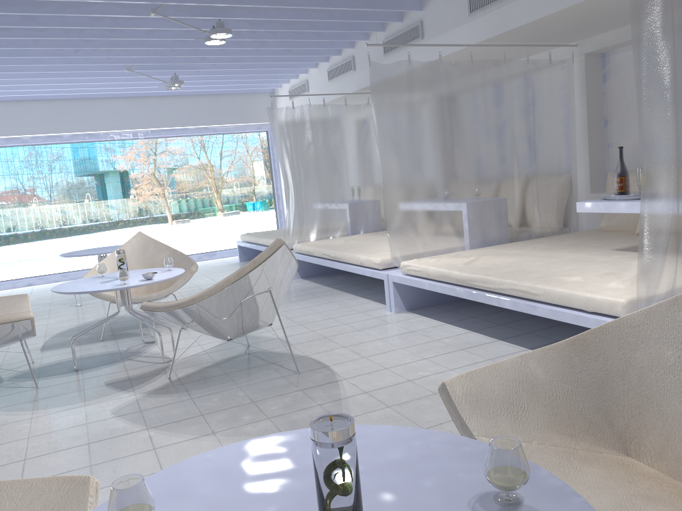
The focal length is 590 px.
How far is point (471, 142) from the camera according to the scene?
466 centimetres

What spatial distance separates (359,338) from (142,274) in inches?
56.3

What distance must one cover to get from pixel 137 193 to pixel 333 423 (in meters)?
9.99

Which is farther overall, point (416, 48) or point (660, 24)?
point (416, 48)

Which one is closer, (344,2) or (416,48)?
(344,2)

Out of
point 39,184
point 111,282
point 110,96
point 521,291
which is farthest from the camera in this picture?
point 39,184

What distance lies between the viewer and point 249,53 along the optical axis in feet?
21.1

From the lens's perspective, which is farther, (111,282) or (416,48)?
(416,48)

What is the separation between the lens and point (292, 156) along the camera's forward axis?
20.8 feet

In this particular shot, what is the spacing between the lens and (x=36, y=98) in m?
7.75

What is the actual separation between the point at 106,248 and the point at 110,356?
2737mm

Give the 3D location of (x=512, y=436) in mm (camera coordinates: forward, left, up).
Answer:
(1529, -444, -468)

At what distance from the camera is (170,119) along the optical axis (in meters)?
8.51

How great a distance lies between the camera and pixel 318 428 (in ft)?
2.61

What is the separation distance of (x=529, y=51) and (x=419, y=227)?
208 centimetres

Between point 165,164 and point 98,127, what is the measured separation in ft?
7.05

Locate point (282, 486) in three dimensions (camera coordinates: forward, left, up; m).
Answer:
(1.01, 0.10, -0.39)

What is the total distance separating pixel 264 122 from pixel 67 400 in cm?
655

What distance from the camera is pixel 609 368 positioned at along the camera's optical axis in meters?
1.65

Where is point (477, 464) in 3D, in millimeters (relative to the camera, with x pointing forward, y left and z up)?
(1017, -236, -361)

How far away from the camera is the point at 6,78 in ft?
21.0

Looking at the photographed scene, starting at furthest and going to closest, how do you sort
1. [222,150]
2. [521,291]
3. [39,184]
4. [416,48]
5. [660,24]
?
1. [222,150]
2. [39,184]
3. [416,48]
4. [521,291]
5. [660,24]

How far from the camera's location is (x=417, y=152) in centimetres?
448
